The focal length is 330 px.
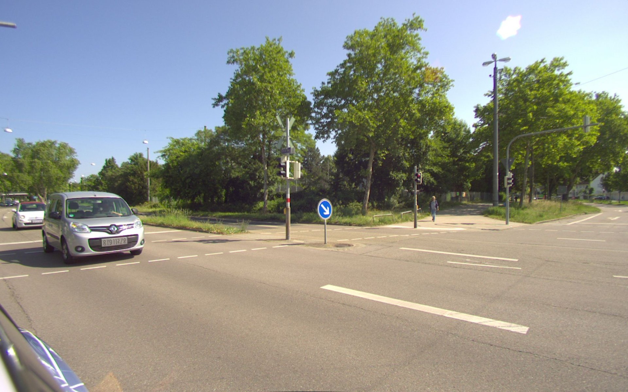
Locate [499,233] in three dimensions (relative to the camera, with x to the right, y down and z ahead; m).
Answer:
(8.53, 1.67, 14.59)

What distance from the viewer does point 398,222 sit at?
1993 cm

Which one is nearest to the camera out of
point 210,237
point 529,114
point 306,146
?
point 210,237

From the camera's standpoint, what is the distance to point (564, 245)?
9.94 m

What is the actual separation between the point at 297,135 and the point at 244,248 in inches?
860

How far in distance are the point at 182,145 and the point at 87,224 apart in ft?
104

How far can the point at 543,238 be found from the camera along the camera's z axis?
12.1 metres

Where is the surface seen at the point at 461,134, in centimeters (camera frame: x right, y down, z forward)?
(1844, -711, 3964)

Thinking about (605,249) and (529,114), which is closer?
(605,249)

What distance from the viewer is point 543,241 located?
36.0 feet

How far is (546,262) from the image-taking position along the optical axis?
23.9 ft

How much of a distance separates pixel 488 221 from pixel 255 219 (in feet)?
53.9

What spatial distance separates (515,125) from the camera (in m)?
32.0

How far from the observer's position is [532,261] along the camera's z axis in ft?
24.0

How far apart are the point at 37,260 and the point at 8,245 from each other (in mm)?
5485

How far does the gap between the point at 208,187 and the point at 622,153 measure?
2262 inches

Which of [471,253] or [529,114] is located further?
[529,114]

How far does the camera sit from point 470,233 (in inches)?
582

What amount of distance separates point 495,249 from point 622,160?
5235 cm

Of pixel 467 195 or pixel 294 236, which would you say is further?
pixel 467 195

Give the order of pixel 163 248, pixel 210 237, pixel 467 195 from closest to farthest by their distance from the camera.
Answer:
1. pixel 163 248
2. pixel 210 237
3. pixel 467 195

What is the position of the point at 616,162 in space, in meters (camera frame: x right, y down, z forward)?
(47.88, -4.92, 50.80)

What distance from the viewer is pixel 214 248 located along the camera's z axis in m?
10.1
